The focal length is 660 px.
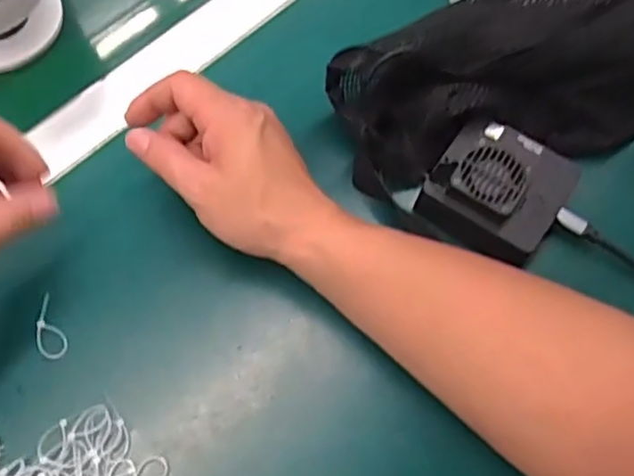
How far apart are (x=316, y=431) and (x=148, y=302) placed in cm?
12.7

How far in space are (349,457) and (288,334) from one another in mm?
78

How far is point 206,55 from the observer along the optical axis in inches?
18.39

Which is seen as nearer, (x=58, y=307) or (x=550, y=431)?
(x=550, y=431)

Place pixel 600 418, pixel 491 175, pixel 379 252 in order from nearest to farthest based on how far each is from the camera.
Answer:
pixel 600 418
pixel 379 252
pixel 491 175

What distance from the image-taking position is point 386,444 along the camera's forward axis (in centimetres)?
38.2

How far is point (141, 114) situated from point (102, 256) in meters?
0.091

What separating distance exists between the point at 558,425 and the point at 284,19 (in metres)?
0.334

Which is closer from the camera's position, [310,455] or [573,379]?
[573,379]

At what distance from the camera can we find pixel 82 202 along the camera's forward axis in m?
0.422

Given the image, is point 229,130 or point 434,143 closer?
point 229,130

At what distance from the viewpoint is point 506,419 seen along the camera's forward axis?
0.347 meters

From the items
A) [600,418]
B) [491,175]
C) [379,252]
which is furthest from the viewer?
[491,175]

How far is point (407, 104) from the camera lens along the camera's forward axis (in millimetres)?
416

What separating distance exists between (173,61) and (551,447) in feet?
1.128

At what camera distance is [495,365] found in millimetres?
345

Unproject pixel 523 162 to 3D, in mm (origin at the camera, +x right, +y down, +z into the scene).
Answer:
(122, -45, 399)

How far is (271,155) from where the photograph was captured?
1.199 feet

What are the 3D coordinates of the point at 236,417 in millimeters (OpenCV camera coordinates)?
(-47, 104, 382)

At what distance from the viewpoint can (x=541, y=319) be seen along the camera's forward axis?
332 mm

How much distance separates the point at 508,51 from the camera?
398 mm

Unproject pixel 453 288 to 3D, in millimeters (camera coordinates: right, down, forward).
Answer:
(71, 26, 347)

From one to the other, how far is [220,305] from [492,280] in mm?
162
